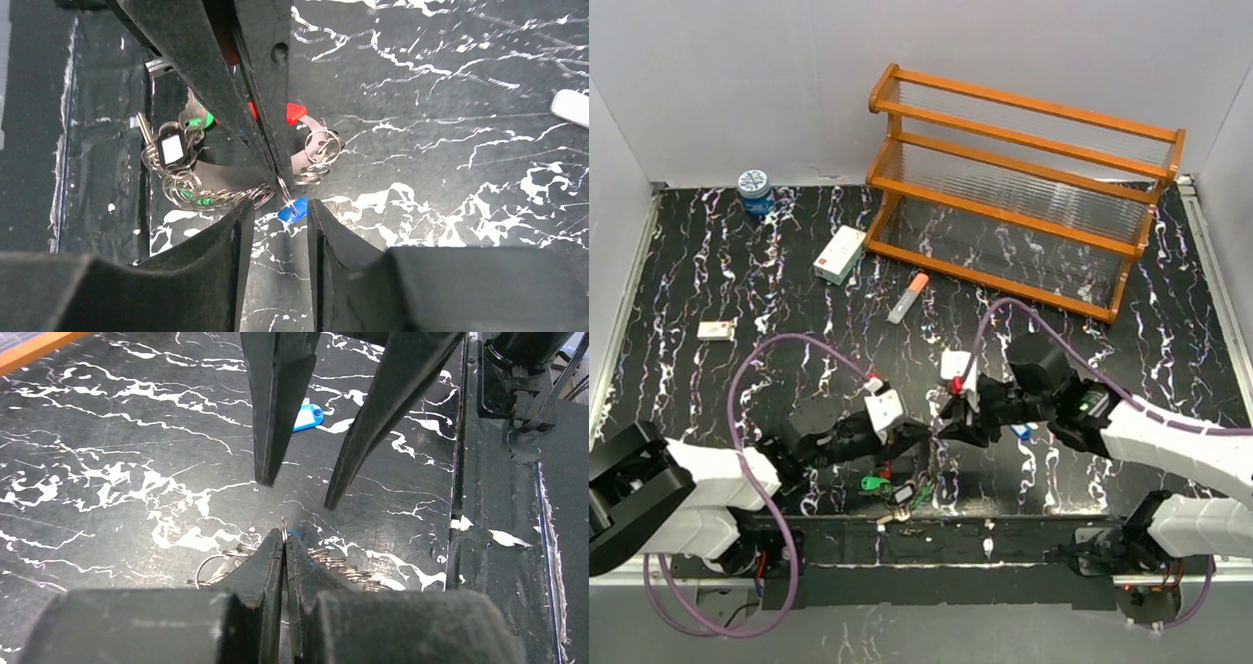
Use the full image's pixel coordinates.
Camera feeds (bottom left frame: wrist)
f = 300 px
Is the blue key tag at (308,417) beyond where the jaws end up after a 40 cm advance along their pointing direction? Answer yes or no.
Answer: no
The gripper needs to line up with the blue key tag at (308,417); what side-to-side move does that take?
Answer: right 2 cm
